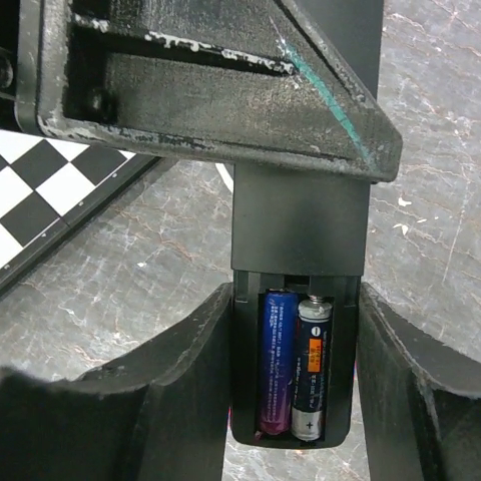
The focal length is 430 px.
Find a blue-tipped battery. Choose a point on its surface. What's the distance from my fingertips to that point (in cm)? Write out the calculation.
Where the fingertips would meet: at (295, 290), depth: about 15.0 cm
Blue-tipped battery: at (280, 301), depth: about 12.3 cm
Ahead = object depth - fingertip depth = 12.3 - 15.0 = -2.7 cm
Right of the fingertips: about -0.4 cm
Down from the fingertips: about 0.0 cm
Straight-line distance = sqrt(ahead^2 + right^2 + down^2) = sqrt((-2.7)^2 + (-0.4)^2 + 0.0^2) = 2.7 cm
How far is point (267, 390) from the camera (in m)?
0.13
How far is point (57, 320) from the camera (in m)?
0.34
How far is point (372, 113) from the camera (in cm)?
10.8
